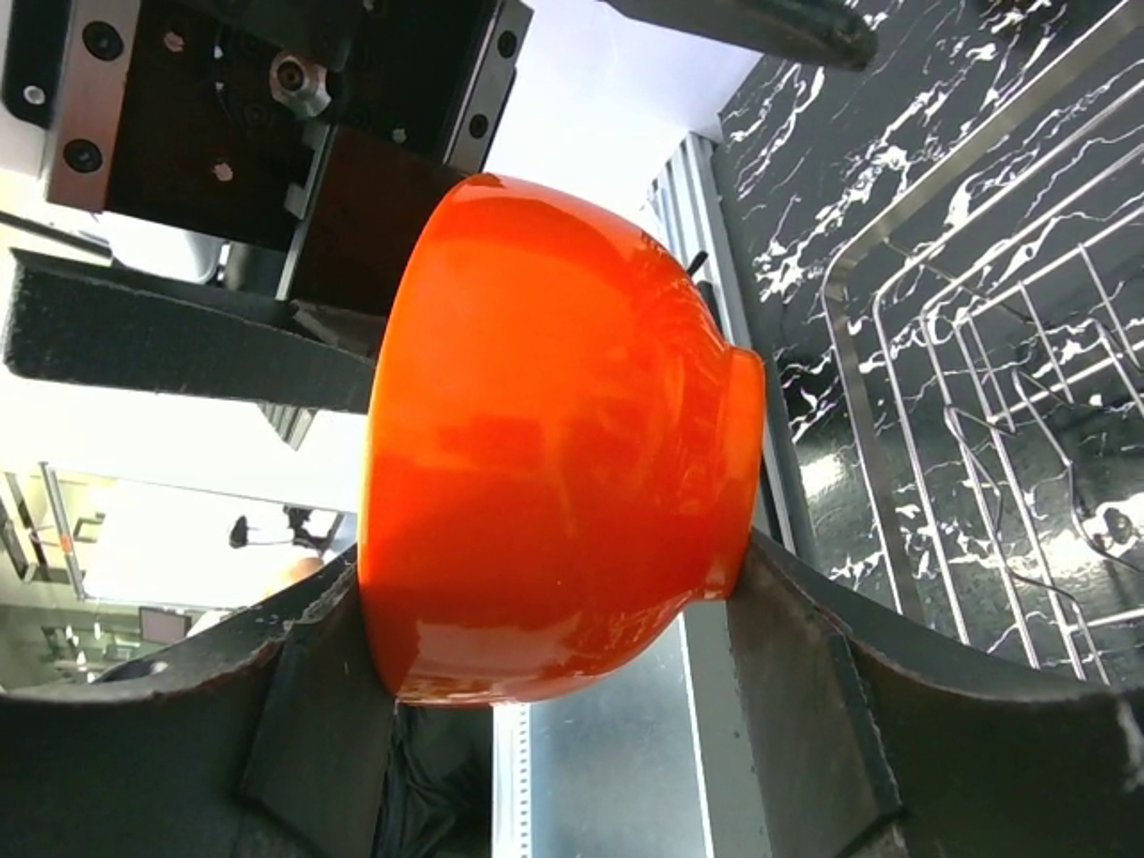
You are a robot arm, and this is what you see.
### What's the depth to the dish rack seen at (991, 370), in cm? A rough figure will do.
Depth: 39 centimetres.

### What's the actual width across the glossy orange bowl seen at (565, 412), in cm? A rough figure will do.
Just about 6 centimetres.

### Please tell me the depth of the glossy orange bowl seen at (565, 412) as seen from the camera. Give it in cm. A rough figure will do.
Estimated at 10 centimetres.

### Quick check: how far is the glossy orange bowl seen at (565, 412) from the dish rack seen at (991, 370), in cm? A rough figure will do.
Best guess: 38 centimetres.

